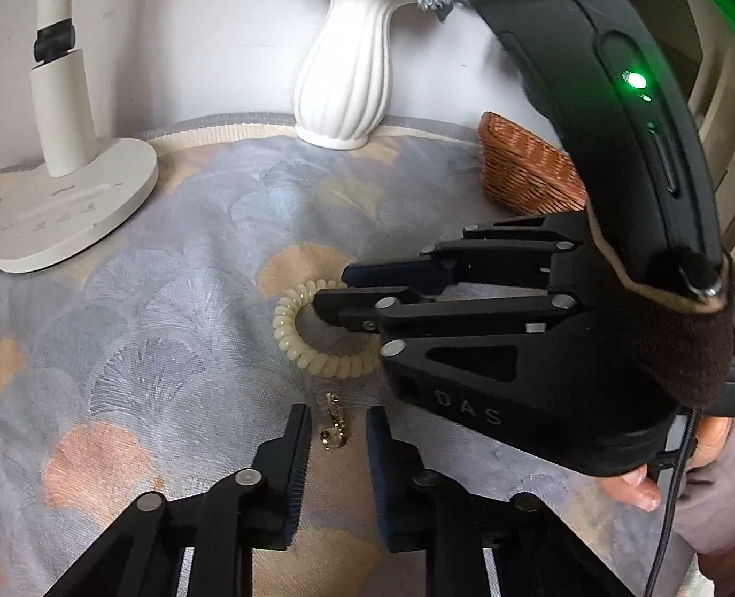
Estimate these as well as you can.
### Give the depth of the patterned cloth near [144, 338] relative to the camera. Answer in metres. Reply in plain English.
Relative to the camera, the patterned cloth near [144, 338] sits at a depth of 0.124 metres.

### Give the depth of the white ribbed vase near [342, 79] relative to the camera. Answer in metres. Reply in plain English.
Relative to the camera, the white ribbed vase near [342, 79] sits at a depth of 0.228 metres.

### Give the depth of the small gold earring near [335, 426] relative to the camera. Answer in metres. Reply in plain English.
Relative to the camera, the small gold earring near [335, 426] sits at a depth of 0.124 metres.

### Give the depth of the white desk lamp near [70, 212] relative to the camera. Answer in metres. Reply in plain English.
Relative to the camera, the white desk lamp near [70, 212] sits at a depth of 0.143 metres.

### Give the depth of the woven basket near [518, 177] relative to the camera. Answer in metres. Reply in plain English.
Relative to the camera, the woven basket near [518, 177] sits at a depth of 0.256 metres.

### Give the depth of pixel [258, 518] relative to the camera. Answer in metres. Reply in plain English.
Relative to the camera, pixel [258, 518] sits at a depth of 0.058 metres.

